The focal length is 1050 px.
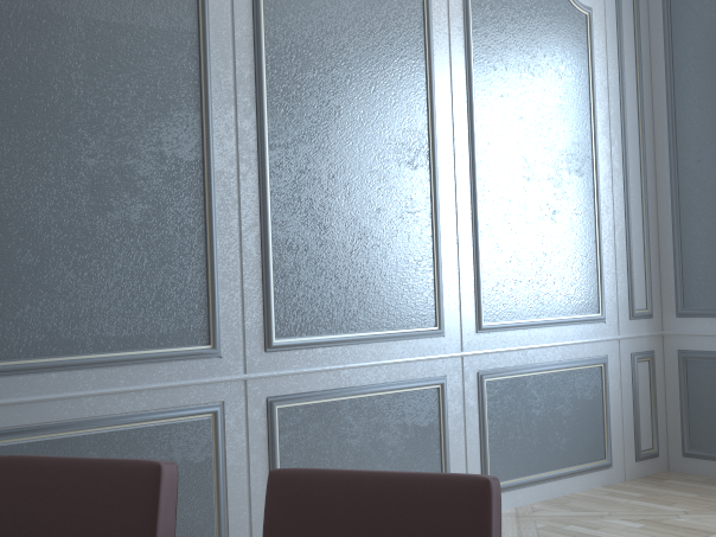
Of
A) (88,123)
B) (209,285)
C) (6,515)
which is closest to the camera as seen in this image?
(6,515)

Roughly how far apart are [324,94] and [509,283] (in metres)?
1.18

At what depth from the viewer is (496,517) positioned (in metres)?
1.89

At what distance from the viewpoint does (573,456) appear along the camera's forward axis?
4641 mm

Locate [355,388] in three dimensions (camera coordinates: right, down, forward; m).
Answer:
(-0.01, 0.44, 3.89)

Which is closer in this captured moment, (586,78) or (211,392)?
(211,392)

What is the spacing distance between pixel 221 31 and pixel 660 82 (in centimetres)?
241

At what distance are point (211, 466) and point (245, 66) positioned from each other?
137 cm

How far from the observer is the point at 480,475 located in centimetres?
189

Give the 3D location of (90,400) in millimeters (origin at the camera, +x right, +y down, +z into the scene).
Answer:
(-827, 407, 3255)

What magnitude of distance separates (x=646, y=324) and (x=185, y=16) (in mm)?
2695

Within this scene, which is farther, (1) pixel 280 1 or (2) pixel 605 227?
(2) pixel 605 227

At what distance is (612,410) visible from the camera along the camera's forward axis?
4.82 meters

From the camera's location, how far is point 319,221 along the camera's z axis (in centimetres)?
382

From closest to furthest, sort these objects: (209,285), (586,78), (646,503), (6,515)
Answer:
(6,515), (209,285), (646,503), (586,78)

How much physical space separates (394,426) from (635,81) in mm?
2152

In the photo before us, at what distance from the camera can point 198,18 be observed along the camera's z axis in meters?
3.53

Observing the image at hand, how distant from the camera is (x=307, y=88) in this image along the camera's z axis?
3803mm

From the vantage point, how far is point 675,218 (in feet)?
16.3

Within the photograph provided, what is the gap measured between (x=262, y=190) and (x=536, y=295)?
1.45 m

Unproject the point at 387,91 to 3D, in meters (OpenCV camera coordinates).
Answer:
(0.11, -0.68, 4.04)

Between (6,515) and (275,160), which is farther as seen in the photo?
(275,160)

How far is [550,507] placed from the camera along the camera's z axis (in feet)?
14.4
